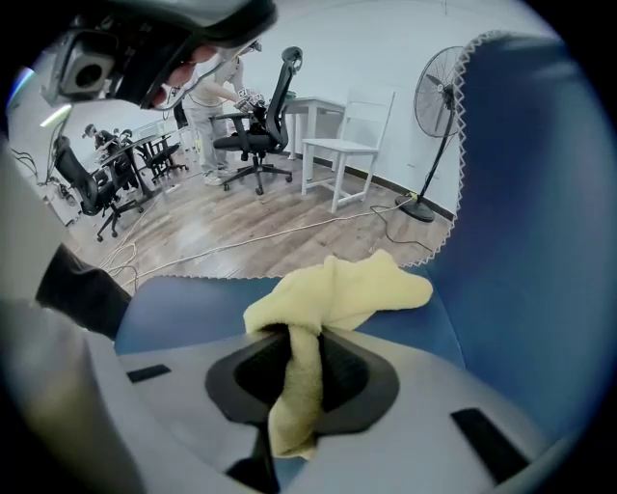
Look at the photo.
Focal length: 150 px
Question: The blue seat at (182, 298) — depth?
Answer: 0.116 meters

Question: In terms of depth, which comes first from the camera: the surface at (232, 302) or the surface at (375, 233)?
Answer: the surface at (232, 302)

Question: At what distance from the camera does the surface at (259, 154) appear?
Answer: 1.094 meters

